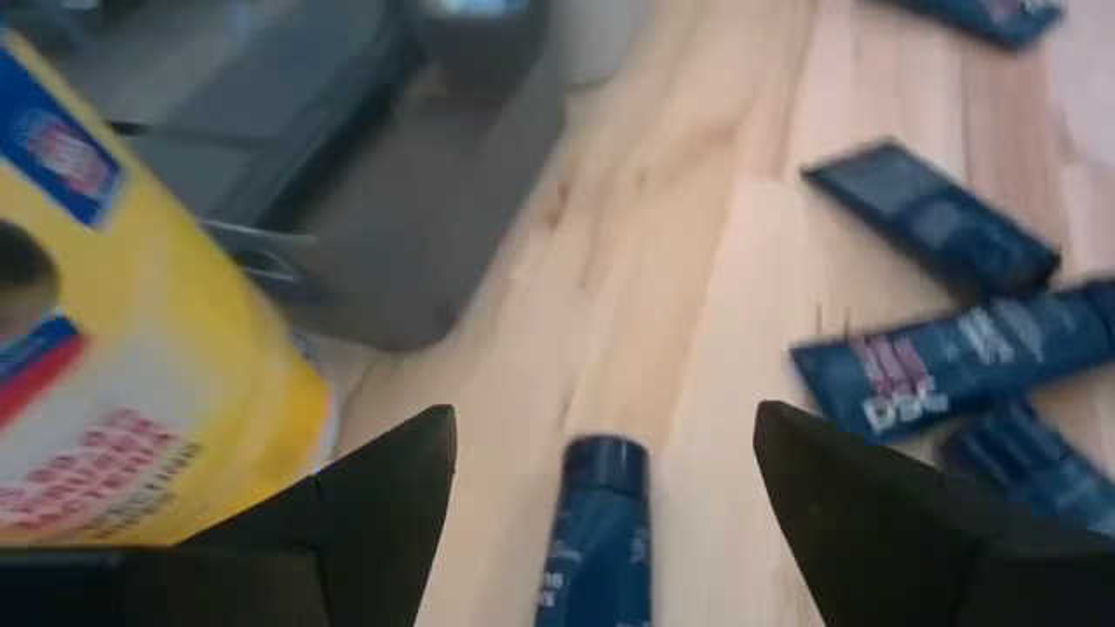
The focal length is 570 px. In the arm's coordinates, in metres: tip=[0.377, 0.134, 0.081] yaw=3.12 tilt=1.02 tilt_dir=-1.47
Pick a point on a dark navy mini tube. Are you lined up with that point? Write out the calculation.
Dark navy mini tube: pixel (593, 521)
Going straight down, the gripper lands at: (643, 529)
Error right in the image ≈ -0.014 m
Error up in the image ≈ 0.001 m
Image right, in the arm's axes = (cos(yaw), sin(yaw)) = (cos(3.12), sin(3.12)) = (-1.000, 0.022)
Image up, in the arm's axes = (-sin(yaw), cos(yaw)) = (-0.022, -1.000)
Move = error right · image right + error up · image up = -0.014 · (-1.000, 0.022) + 0.001 · (-0.022, -1.000) = (0.014, -0.001) m
New position = tip + move = (0.377, 0.134) + (0.014, -0.001) = (0.391, 0.133) m
Length of the move = √(0.014² + (-0.001)²) = 0.014 m
Lined up (within 0.02 m)? 0.014 < 0.02, so yes
